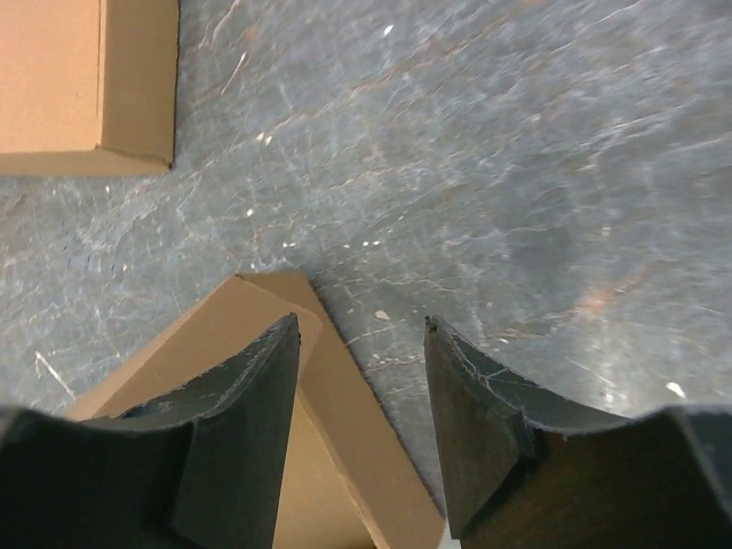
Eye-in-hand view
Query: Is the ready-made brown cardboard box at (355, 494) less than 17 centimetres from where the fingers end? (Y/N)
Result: Y
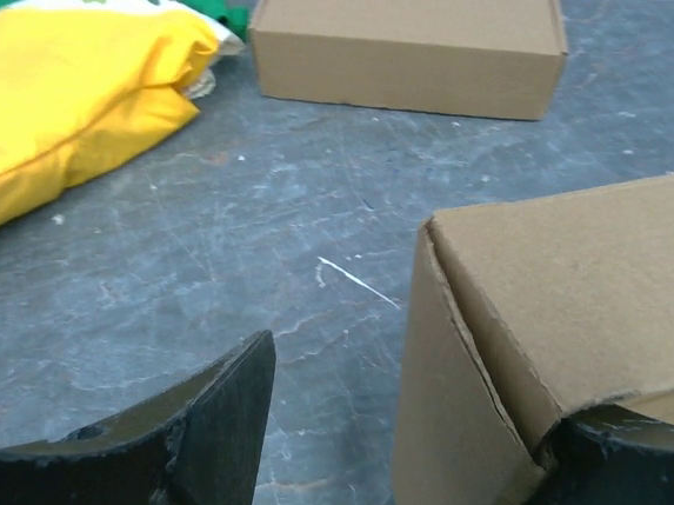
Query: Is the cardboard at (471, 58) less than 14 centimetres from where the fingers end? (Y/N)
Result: N
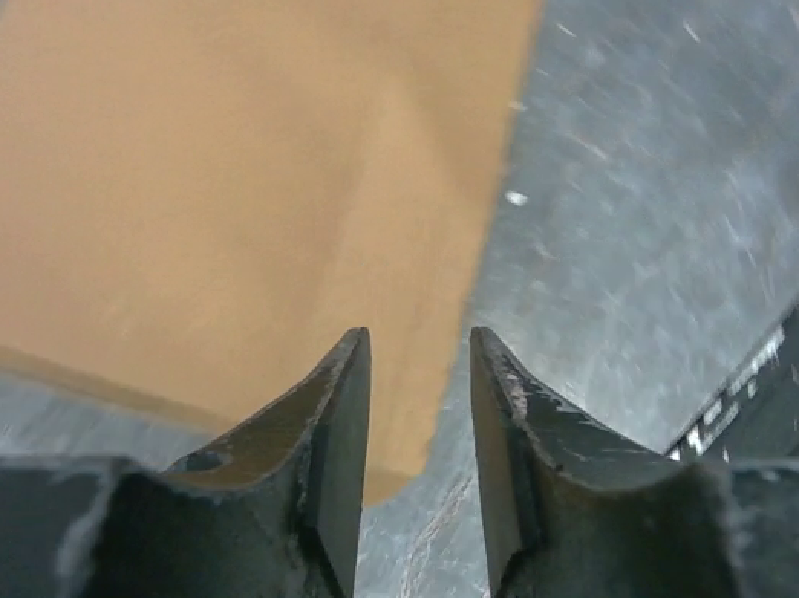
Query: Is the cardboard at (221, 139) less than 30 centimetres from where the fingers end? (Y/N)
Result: Y
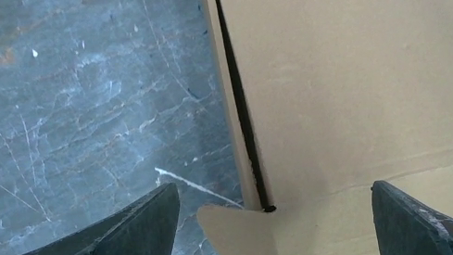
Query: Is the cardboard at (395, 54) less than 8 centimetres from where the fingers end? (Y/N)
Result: N
